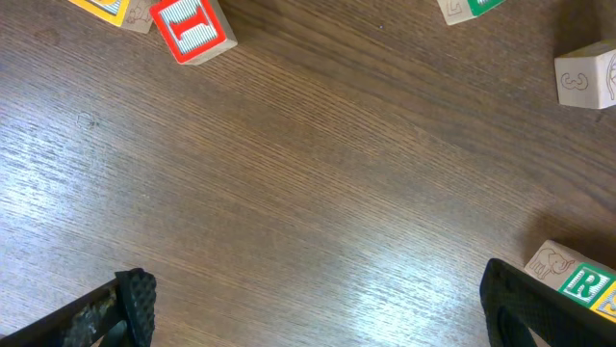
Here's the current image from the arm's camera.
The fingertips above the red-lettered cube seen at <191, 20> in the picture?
No.
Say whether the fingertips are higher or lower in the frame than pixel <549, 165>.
Lower.
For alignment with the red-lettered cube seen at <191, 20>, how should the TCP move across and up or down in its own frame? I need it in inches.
Left: 2.3 in / up: 2.9 in.
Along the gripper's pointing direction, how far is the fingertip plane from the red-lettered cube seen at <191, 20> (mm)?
104 mm.
